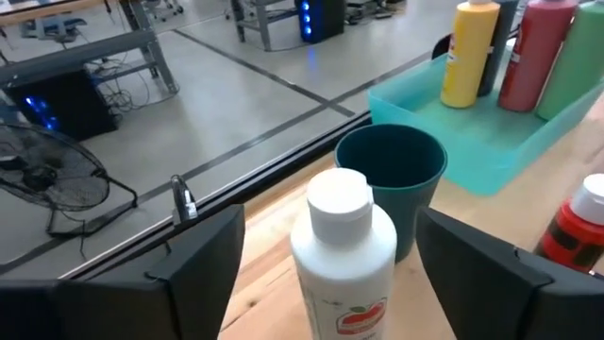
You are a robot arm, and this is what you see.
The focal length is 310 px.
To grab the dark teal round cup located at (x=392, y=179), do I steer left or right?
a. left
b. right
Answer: b
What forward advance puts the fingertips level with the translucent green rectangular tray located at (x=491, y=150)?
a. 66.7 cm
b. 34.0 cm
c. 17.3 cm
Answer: c
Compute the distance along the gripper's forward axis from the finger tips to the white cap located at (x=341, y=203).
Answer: 1.0 cm.
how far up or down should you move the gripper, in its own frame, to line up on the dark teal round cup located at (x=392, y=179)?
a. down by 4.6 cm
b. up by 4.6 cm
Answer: a
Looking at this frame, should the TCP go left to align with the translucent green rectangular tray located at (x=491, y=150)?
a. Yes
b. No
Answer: b
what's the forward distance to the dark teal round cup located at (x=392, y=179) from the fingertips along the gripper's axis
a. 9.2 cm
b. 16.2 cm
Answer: b
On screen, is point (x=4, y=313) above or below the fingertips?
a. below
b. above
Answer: a
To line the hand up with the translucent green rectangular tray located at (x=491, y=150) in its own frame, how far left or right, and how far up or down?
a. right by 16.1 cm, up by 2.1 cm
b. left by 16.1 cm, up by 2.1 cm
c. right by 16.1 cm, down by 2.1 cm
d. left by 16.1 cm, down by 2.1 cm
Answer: c
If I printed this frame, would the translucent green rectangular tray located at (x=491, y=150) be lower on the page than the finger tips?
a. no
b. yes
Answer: a
